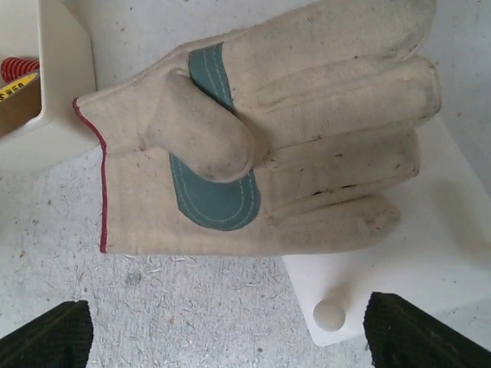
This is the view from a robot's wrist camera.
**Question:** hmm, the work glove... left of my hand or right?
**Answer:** right

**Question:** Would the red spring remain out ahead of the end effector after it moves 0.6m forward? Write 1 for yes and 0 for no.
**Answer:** 0

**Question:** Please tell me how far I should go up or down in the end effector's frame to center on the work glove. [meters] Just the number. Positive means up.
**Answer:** +0.016

